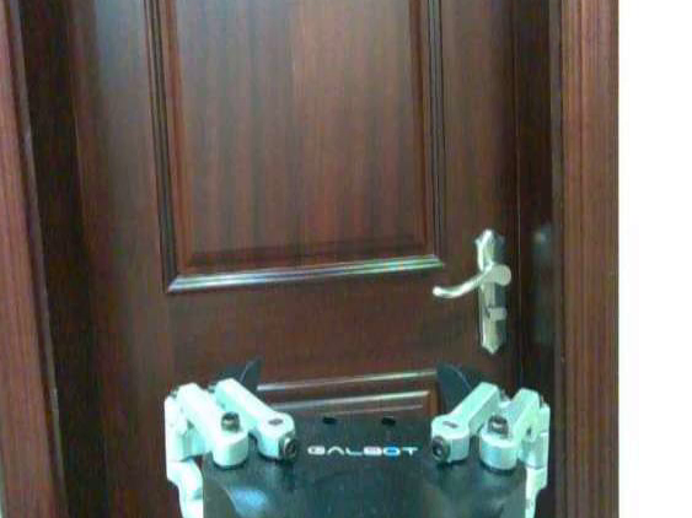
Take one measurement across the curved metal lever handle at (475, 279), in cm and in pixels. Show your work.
Physical span ≈ 11.4 cm
Endpoints: (432, 290), (510, 272)
Span in the image = √((510 − 432)² + (290 − 272)²) = 80 px
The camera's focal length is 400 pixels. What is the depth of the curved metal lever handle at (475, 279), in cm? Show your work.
Depth = focal length × physical span / span in the image = 400 × 11.4 / 80 = 57.0 cm
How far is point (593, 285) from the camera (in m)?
0.510
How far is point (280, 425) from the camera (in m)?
0.133
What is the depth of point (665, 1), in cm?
51.7
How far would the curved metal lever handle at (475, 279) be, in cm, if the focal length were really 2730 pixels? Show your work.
Depth = focal length × physical span / span in the image = 2730 × 11.4 / 80 = 389.0 cm
